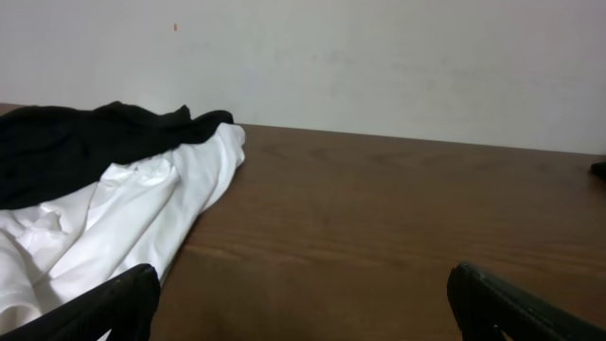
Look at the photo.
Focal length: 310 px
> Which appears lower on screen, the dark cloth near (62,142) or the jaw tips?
The jaw tips are lower in the picture.
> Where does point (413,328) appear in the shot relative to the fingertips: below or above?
In the shot, point (413,328) is below the fingertips.
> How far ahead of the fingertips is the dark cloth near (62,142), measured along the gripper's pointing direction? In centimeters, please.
27.6 centimeters from the fingertips.
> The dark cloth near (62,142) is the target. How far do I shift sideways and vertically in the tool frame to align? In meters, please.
It's 0.297 meters left and 0.060 meters down in the gripper's frame.
